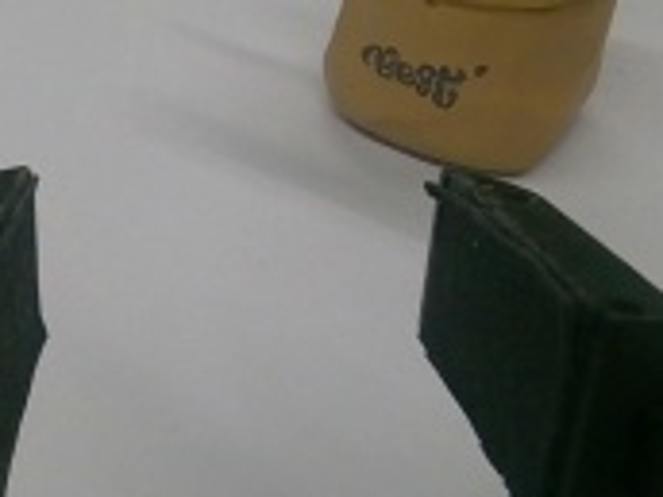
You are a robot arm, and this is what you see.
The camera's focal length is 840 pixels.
Which is the far one, the spot at pixel (641, 460) or the pouch at (487, 1)? Answer: Farther: the pouch at (487, 1)
Pick the farther one: the spot at pixel (387, 468) or the spot at pixel (183, 229). Answer: The spot at pixel (183, 229), by depth.
Can you tell how far the spot at pixel (25, 159) is from the camera (inches)? Answer: Roughly 10.8 in.
what depth is the spot at pixel (321, 17) at
Report lengths in inches. Answer: 13.4 in, roughly.
Hey, which is nearer the camera, the spot at pixel (383, 240) or the spot at pixel (610, 121)? Answer: the spot at pixel (383, 240)
dist the pouch at (487, 1) to the spot at pixel (387, 468) (inches)? Answer: Straight line: 4.8 in.
